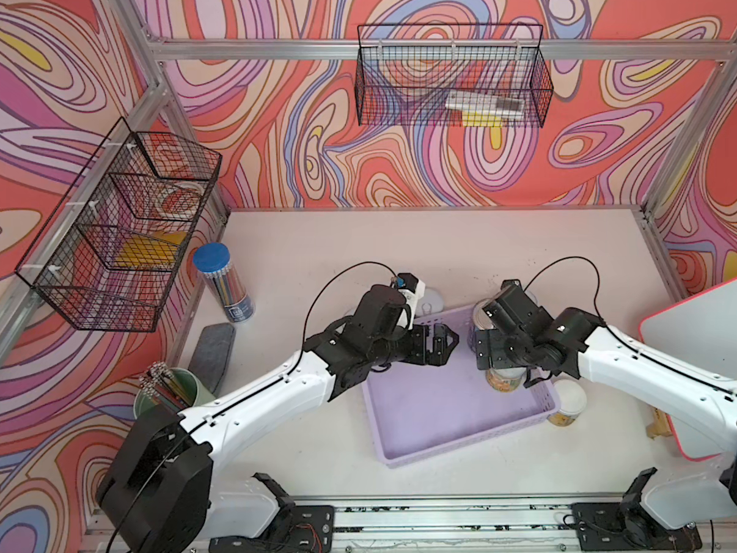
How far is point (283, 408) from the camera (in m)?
0.507
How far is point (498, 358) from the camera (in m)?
0.745
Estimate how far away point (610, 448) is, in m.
0.846
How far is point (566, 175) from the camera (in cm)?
118.9
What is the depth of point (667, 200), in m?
1.201
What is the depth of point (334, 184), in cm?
120.6
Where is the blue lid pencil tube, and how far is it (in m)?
(240, 307), 0.971 m
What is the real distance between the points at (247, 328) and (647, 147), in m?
1.059
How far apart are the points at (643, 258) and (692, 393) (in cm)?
73.9
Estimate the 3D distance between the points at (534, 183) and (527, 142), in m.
0.138
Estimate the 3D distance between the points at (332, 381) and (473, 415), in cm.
40.4
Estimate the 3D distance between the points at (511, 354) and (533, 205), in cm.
64.7
